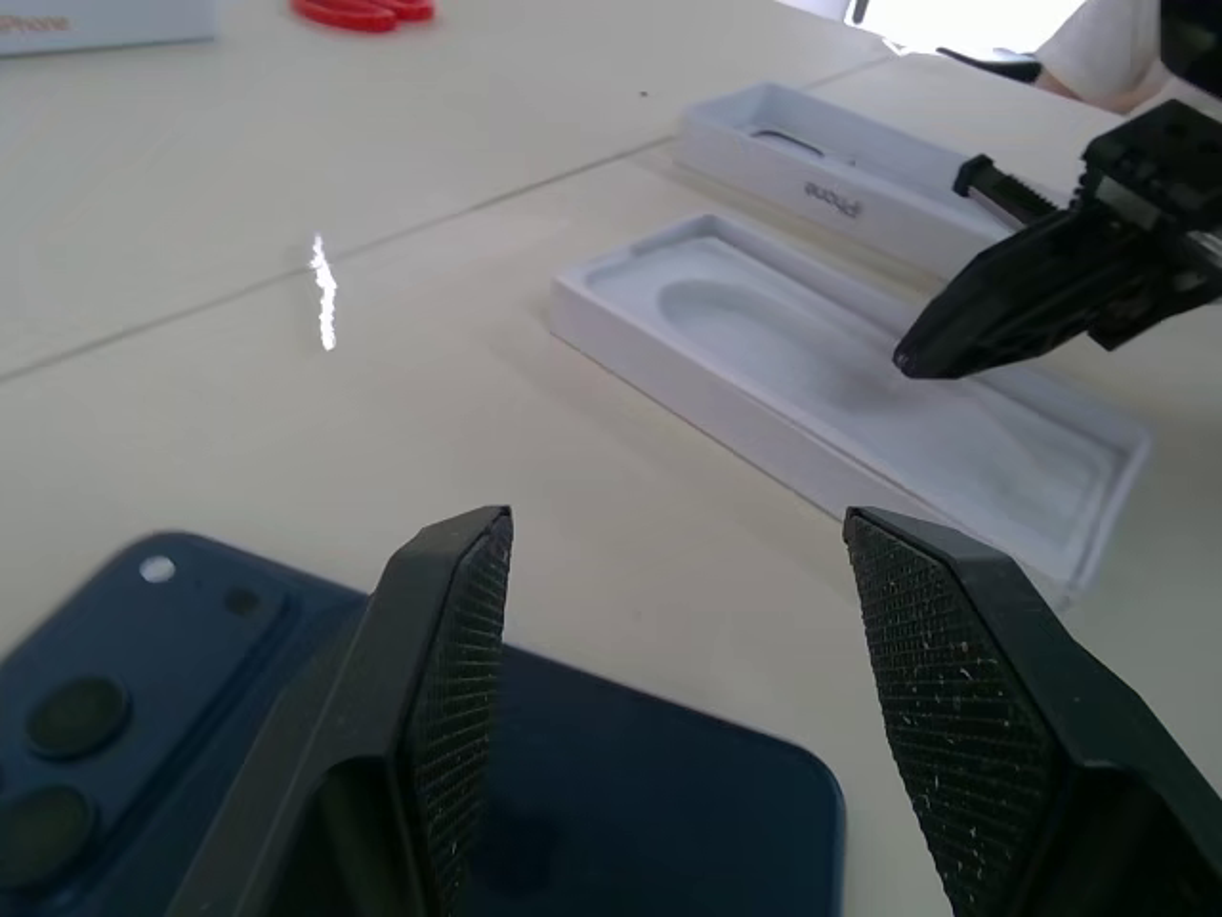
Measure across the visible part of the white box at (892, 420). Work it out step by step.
Real size ≈ 18.6 cm
Edges: (581, 265), (1111, 530)
Size in the image = sqrt((1111 - 581)^2 + (530 - 265)^2) = 593 px
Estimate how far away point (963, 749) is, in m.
0.071
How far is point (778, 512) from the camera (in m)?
0.214
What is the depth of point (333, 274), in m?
0.266
